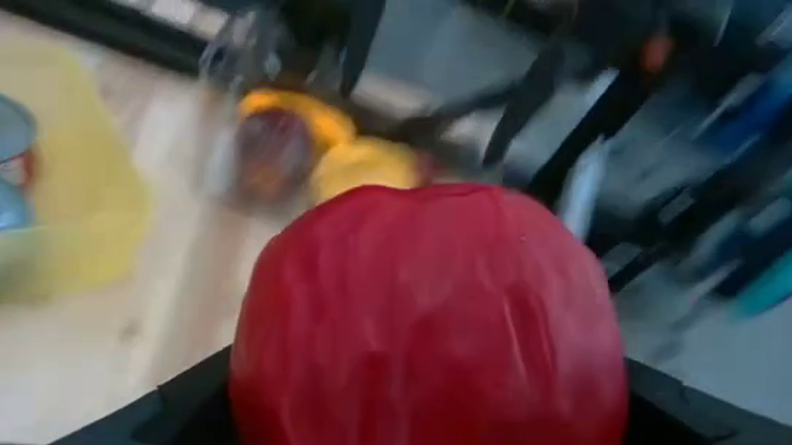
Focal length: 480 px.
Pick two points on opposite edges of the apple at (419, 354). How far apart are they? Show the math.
Actual span ≈ 6.0 cm
Edge pixels: (233, 354), (623, 354)
Span in pixels = 623 − 233 = 390 px
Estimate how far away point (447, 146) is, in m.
0.600
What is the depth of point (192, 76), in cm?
51.7
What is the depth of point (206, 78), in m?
0.519
